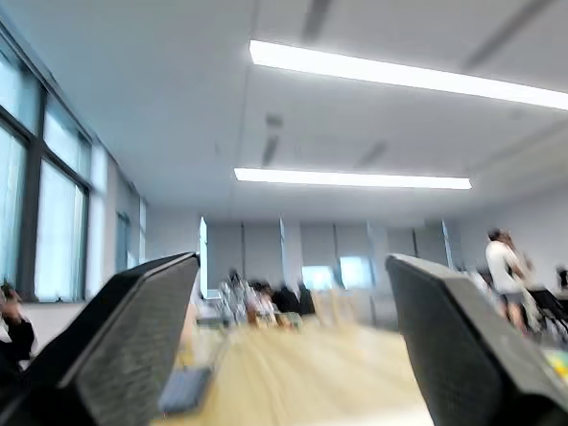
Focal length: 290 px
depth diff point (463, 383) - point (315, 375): -457 mm
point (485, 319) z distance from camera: 60 mm
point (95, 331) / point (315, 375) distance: 548 mm
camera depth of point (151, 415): 67 mm
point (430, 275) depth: 73 mm
